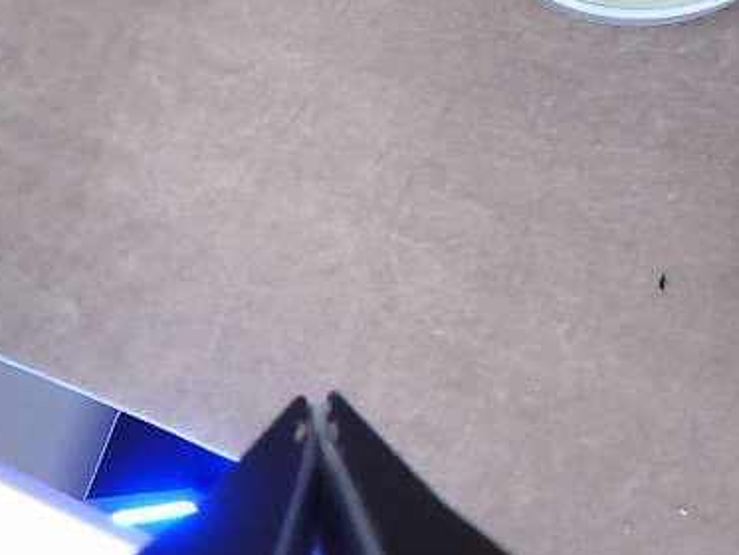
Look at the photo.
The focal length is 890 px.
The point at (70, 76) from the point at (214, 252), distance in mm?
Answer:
114 mm
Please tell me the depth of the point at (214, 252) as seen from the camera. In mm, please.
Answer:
395 mm
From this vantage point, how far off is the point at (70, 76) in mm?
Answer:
415 mm
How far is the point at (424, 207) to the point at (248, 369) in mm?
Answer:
104 mm
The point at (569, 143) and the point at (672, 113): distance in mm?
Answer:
40 mm
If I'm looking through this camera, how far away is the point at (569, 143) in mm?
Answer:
367 mm
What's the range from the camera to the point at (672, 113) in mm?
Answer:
359 mm
